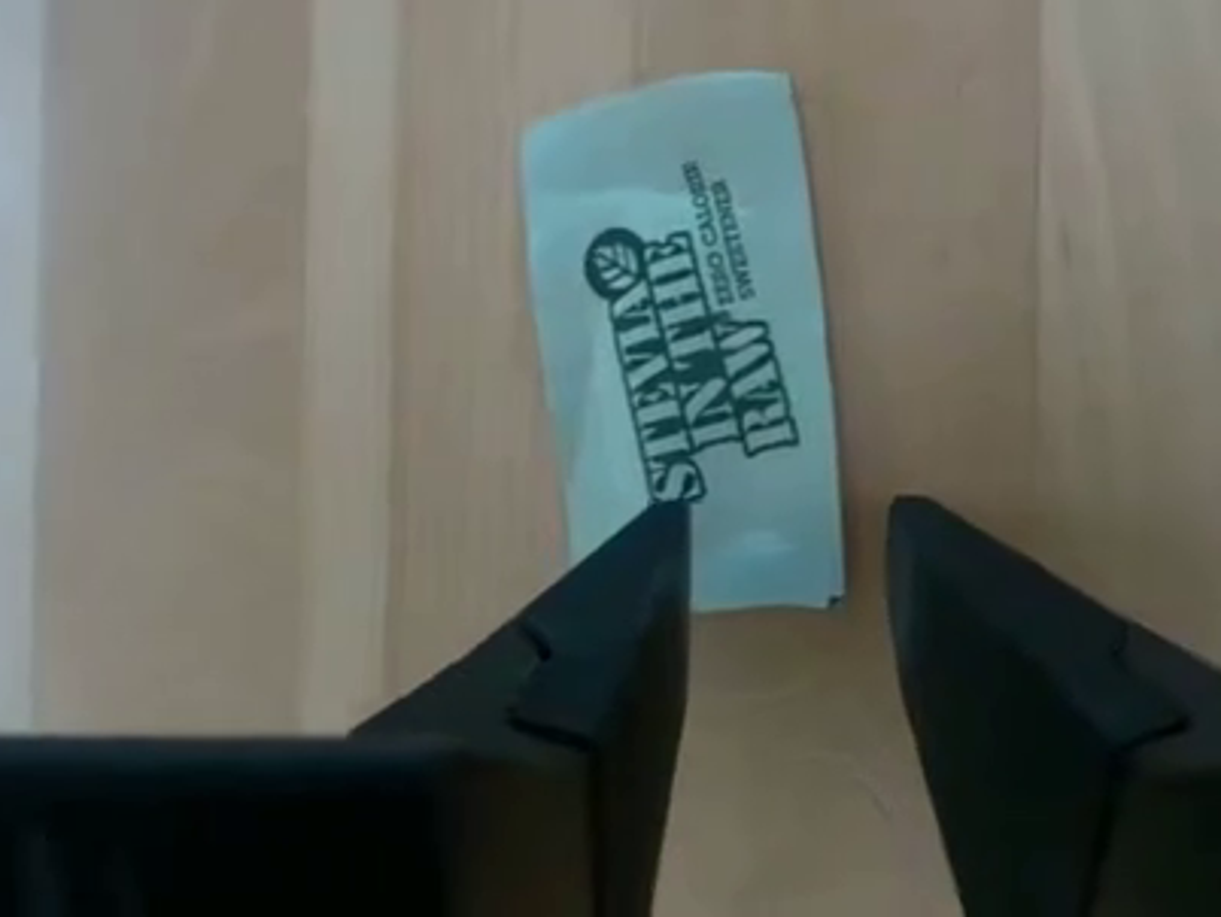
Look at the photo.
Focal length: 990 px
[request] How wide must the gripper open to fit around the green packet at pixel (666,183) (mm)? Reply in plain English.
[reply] The estimated width of the green packet at pixel (666,183) is 34 mm.
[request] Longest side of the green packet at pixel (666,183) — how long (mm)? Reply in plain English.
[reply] In the real world, the longest dimension of the green packet at pixel (666,183) is about 62 mm.
